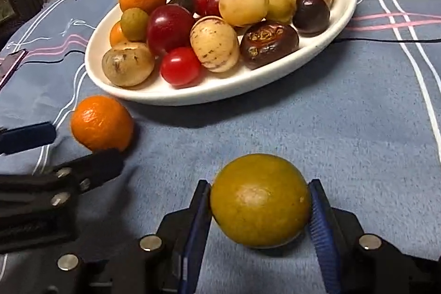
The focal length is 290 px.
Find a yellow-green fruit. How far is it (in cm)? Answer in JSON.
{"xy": [260, 201], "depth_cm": 9.9}
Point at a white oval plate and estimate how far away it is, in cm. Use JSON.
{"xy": [341, 15], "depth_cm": 20.1}
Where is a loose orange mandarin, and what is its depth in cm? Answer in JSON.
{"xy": [102, 124], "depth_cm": 16.2}
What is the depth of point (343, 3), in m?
0.215
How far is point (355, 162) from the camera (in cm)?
14.8
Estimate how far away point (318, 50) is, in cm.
17.4
